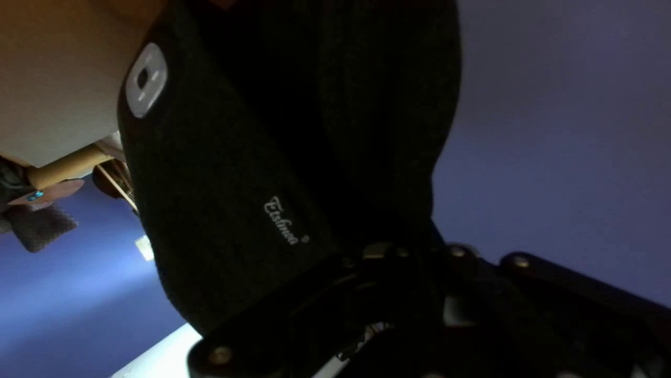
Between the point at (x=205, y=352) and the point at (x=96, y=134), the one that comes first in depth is the point at (x=205, y=352).
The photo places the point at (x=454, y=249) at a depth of 12.7cm.
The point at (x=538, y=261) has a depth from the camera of 11.9cm.
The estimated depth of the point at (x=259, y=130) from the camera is 16.8cm.
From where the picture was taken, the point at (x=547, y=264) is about 11.8cm away.
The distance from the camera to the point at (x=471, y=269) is 11.5cm.
